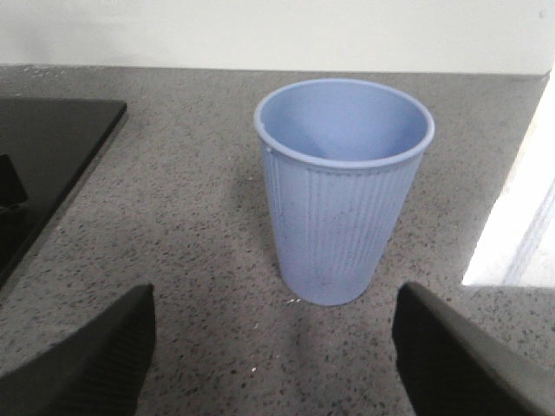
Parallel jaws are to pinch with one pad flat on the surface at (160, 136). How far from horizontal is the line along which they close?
90 degrees
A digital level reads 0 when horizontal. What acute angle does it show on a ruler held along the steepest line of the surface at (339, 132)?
78 degrees
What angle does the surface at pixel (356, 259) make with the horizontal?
83 degrees
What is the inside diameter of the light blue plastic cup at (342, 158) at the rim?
7.6 cm
